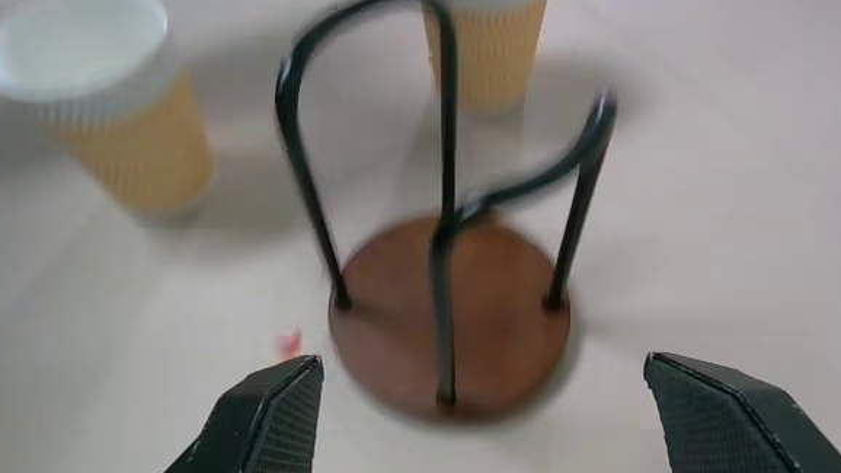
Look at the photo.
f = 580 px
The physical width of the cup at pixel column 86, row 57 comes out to 63 millimeters.
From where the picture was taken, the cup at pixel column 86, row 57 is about 257 millimeters away.
